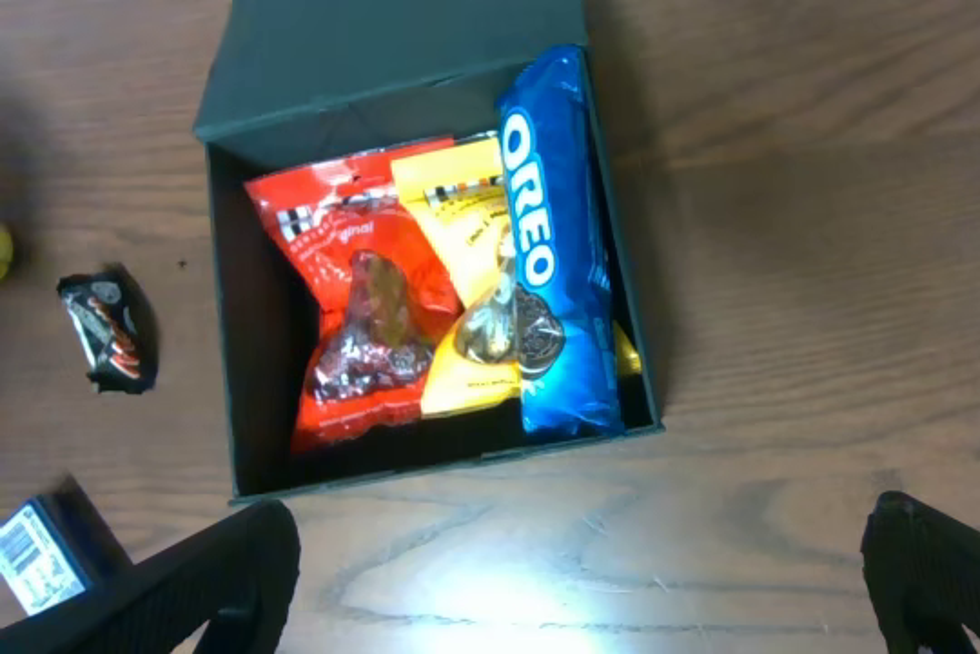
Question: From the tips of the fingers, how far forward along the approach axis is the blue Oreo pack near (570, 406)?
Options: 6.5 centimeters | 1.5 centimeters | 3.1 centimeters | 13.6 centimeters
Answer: 13.6 centimeters

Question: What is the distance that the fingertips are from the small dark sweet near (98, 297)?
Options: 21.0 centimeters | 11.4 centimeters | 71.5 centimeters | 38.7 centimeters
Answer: 38.7 centimeters

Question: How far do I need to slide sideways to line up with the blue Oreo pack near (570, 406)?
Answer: 0.3 centimeters to the left.

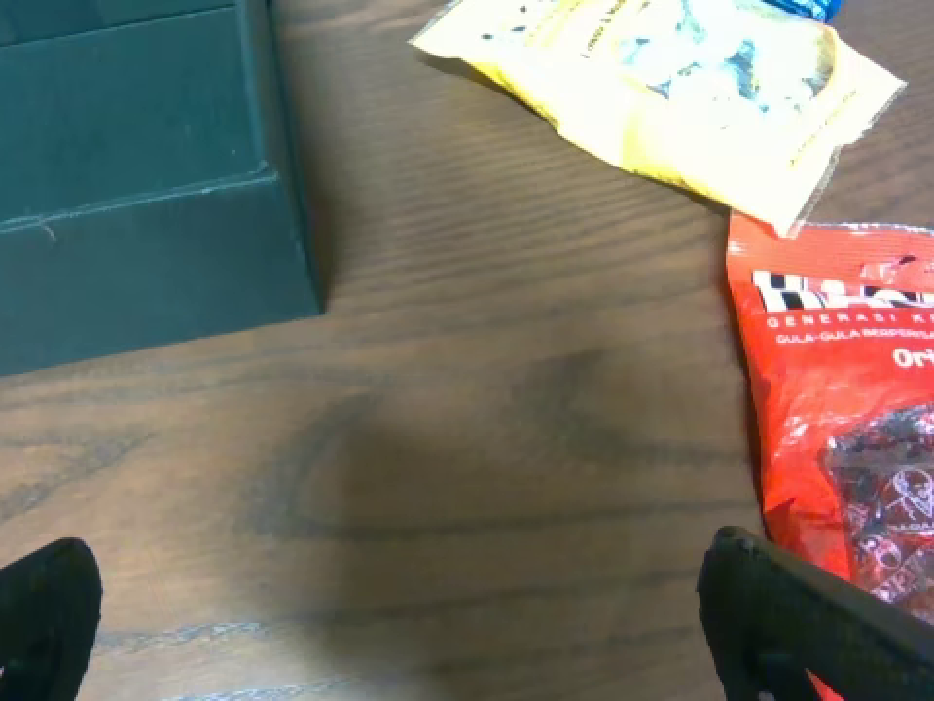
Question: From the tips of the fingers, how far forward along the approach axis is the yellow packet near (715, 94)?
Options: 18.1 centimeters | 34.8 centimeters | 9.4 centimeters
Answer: 18.1 centimeters

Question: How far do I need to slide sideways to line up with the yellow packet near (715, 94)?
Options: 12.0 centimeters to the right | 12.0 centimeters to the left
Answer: 12.0 centimeters to the right

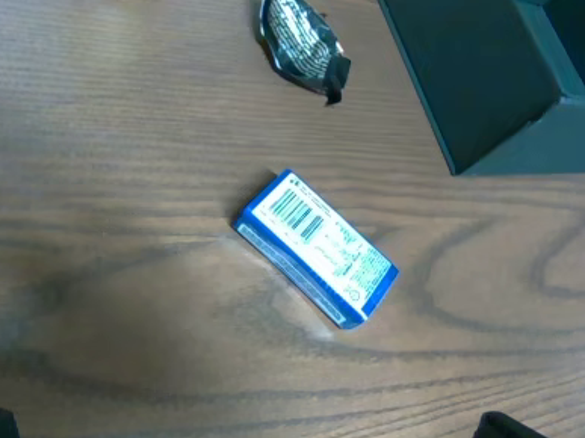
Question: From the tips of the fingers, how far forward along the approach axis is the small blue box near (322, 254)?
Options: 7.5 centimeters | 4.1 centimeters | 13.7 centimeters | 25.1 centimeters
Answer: 13.7 centimeters

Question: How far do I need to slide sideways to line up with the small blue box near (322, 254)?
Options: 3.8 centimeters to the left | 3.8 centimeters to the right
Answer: 3.8 centimeters to the right

